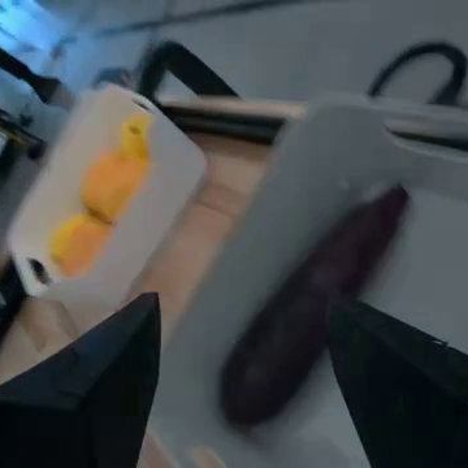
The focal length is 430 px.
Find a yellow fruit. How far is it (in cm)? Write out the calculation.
Position in the image: (81, 234)
Edges: (61, 270), (91, 215)
Size in the image = √((91 − 61)² + (270 − 215)²) = 63 px
Real size ≈ 6.2 cm
Depth = focal length × real size / size in the image = 430 × 6.2 / 63 = 42.3 cm
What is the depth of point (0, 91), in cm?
319.0
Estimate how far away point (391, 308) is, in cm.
23.3
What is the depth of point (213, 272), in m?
0.233
